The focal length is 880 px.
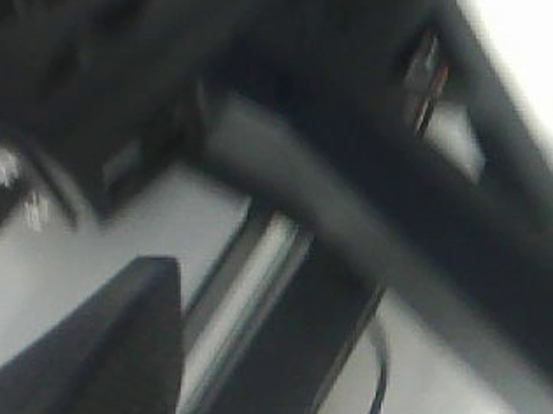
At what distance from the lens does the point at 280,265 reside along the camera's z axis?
1.350 ft

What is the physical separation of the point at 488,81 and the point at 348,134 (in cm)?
8.3

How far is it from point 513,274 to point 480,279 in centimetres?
1.2

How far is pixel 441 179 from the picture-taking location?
0.32 meters

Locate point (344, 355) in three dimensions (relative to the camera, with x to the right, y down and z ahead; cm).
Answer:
(3.1, 6.5, 39.7)

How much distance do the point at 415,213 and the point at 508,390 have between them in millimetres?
68

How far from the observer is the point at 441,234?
0.31 metres

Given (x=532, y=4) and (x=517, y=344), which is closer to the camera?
(x=517, y=344)

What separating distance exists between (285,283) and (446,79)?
0.375 ft

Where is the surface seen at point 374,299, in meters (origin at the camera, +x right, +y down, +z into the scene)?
(0.044, 0.041, 0.398)

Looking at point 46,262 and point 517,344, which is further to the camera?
point 46,262

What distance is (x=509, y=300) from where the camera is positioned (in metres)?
0.29

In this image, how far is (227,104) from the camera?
348 mm

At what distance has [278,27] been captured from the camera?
1.181 feet

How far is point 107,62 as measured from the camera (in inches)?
12.80

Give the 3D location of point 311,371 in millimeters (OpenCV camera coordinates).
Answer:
(15, 68, 383)

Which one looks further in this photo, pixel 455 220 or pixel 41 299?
pixel 41 299

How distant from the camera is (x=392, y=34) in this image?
376 mm

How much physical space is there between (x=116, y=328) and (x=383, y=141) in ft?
0.80

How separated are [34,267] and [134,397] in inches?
13.18

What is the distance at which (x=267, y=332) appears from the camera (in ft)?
1.26
